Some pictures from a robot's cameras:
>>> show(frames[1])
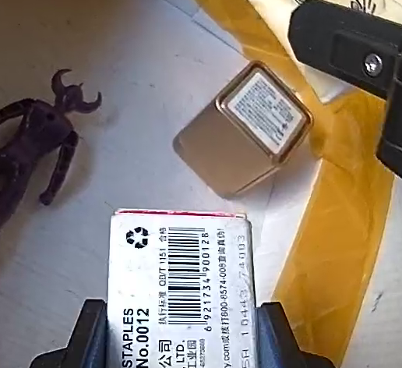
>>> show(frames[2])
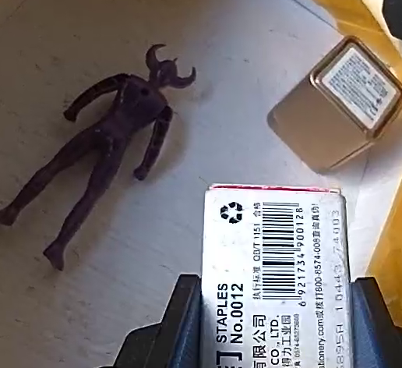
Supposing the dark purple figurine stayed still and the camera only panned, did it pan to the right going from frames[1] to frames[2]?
no
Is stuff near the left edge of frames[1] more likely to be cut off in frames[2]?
no
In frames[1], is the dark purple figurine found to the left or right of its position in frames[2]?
left
